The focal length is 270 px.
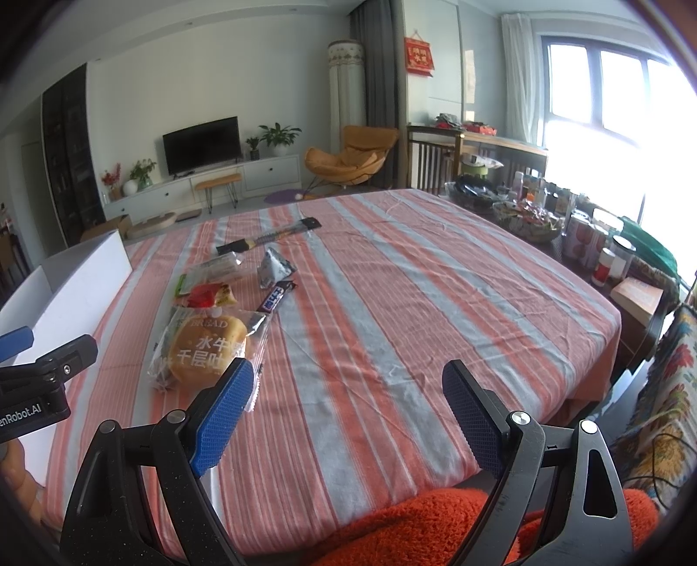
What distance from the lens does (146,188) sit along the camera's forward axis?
2240mm

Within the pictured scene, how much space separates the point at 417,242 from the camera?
48.0cm

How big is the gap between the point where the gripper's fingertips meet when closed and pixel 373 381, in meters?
0.124

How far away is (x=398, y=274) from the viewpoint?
0.390m

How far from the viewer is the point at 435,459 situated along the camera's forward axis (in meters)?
0.170

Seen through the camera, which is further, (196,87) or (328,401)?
(196,87)

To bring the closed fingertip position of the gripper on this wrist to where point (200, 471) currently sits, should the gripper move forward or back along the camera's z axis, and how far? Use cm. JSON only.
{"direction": "back", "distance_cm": 7.4}

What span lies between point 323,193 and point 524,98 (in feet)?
8.453

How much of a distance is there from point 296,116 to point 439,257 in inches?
112.98

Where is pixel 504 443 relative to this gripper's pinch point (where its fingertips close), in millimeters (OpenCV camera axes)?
(46, 10, -70)

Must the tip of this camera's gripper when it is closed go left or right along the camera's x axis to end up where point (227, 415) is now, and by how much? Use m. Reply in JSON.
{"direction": "left", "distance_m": 0.045}

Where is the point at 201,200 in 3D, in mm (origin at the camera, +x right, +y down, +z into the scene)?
(-1537, -931, 2464)

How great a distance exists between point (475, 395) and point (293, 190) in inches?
113.08

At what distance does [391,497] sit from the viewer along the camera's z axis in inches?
5.83

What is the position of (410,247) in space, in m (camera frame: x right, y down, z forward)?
(0.116, -0.072, 0.462)

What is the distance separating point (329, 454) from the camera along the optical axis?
181 millimetres

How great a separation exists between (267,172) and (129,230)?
5.429 feet

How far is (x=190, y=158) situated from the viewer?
232.5 centimetres

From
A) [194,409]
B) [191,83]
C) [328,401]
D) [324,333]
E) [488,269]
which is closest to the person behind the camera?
[194,409]

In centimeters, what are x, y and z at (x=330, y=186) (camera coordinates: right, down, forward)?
(-13.9, -95.4, 240.7)

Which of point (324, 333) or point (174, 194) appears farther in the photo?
point (174, 194)

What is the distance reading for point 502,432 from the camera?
62mm

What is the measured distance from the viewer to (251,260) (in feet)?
1.464

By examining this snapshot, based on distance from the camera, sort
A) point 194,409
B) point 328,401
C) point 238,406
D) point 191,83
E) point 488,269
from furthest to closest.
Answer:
1. point 191,83
2. point 488,269
3. point 328,401
4. point 238,406
5. point 194,409

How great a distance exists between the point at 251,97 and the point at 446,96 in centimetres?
206.6

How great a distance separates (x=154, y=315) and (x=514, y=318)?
50.4 cm

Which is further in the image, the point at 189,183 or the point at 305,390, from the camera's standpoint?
the point at 189,183
